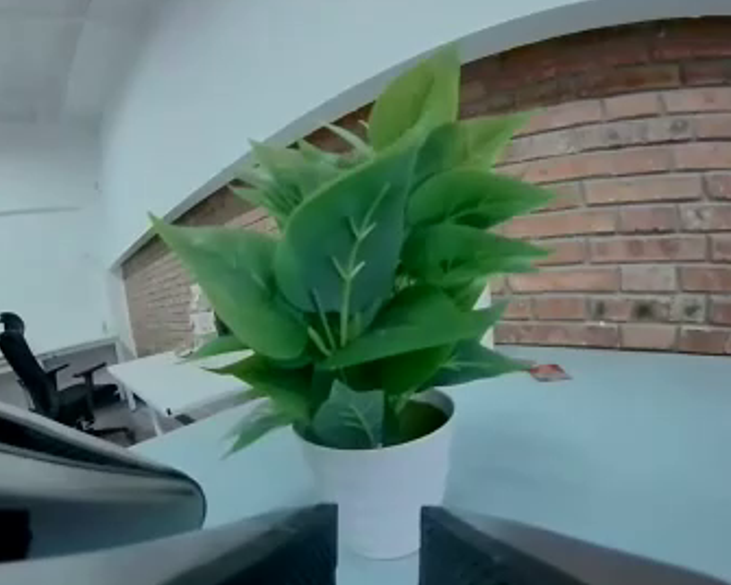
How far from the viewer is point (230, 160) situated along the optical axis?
117.6 cm

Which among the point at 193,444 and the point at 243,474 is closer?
the point at 243,474

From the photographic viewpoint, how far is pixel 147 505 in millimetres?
71

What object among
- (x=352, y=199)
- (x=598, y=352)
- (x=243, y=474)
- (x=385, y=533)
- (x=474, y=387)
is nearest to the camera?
(x=352, y=199)

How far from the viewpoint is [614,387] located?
39.1 cm

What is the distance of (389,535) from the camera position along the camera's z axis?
17.0 cm

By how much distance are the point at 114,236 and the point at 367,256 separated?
3240 mm

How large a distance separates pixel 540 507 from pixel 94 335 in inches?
156.28

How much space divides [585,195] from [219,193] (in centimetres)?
144.2

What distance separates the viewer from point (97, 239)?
2912mm

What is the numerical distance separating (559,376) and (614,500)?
30.7 centimetres

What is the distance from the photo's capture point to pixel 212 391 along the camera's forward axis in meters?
0.634

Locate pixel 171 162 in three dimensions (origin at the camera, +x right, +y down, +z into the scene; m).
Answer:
(-0.984, -0.689, 1.550)

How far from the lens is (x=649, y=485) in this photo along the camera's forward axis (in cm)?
18.7

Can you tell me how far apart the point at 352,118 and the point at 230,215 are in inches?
29.92

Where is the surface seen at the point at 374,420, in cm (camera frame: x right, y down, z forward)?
(0.4, 6.8, 16.7)

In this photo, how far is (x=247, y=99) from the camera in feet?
3.516

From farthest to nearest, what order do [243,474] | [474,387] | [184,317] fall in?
[184,317], [474,387], [243,474]

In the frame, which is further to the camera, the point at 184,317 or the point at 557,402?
the point at 184,317

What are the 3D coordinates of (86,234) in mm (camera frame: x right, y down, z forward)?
(-2822, -686, 2838)

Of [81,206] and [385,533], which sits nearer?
[385,533]

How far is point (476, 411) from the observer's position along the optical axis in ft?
1.278

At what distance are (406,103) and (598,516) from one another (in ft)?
0.968
